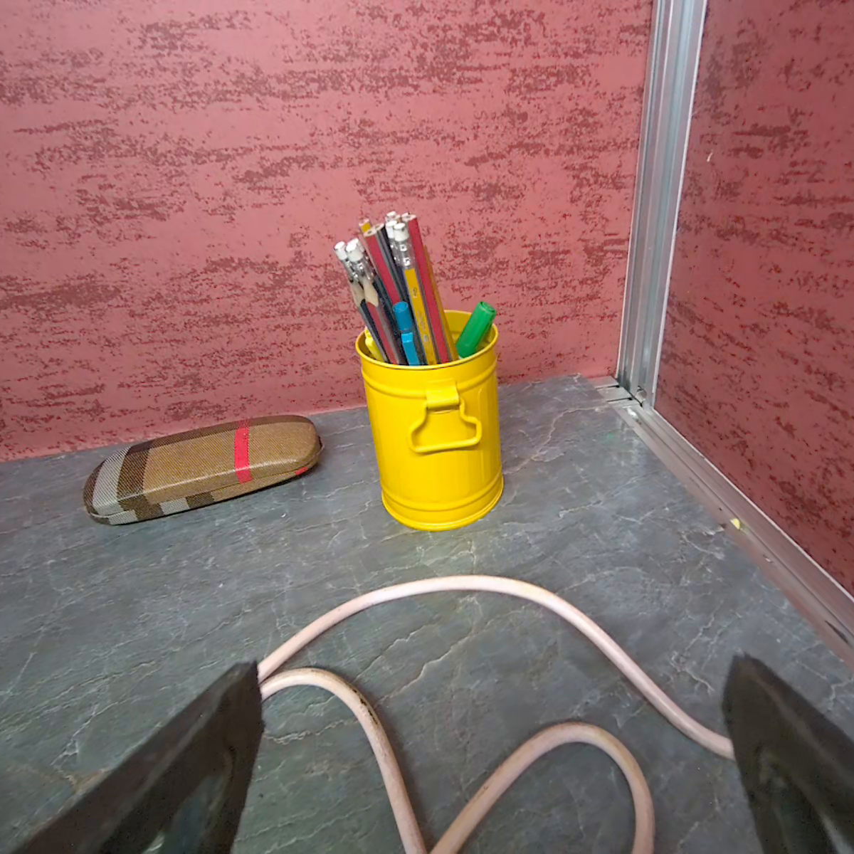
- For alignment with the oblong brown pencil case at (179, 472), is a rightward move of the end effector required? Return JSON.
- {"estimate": false}
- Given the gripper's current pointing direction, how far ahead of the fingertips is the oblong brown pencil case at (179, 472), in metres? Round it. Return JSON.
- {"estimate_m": 0.23}
